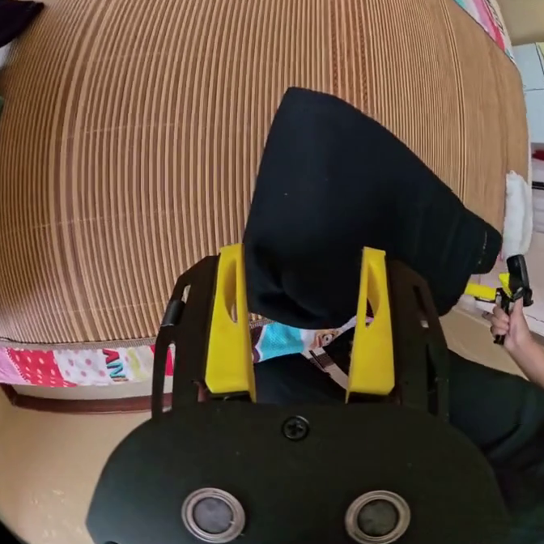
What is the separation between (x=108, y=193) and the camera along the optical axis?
7.51 inches

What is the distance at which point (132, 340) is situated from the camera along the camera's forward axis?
9.35 inches

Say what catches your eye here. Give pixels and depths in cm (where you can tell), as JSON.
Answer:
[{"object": "black pants", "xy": [351, 210]}, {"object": "bed", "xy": [157, 97], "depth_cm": 17.4}]

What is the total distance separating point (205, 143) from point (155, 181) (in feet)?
0.207

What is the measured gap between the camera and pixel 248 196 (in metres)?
0.235

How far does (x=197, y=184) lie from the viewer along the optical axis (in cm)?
21.6

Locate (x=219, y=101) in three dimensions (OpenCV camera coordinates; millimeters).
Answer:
(-61, -173, 194)

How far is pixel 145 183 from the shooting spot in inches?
7.87

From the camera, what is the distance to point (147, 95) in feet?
0.560

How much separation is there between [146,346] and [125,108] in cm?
25.9

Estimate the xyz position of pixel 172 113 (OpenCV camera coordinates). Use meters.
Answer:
(-0.107, -0.154, 0.185)

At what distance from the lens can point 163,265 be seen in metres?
0.230

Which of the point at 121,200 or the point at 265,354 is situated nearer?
the point at 121,200

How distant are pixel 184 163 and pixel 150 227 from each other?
0.238 feet

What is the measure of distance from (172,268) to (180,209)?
0.062 meters

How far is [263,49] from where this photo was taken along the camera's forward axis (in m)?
0.183

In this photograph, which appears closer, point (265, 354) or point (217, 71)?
point (217, 71)
